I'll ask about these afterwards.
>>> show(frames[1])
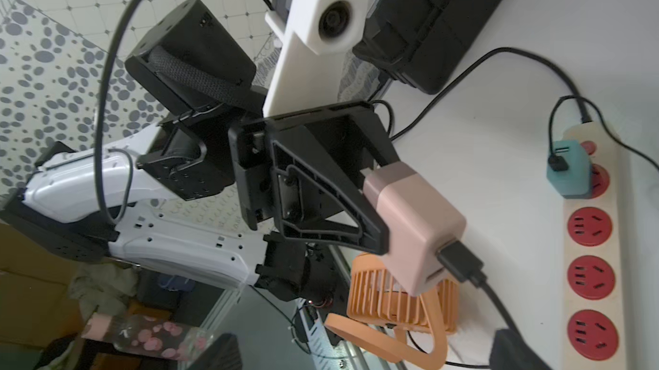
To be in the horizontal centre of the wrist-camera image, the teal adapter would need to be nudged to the left.
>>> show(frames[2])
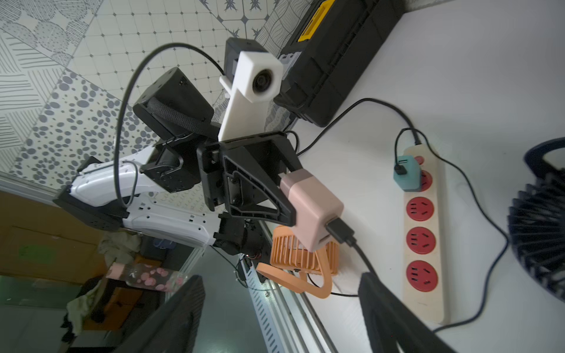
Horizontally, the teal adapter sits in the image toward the right.
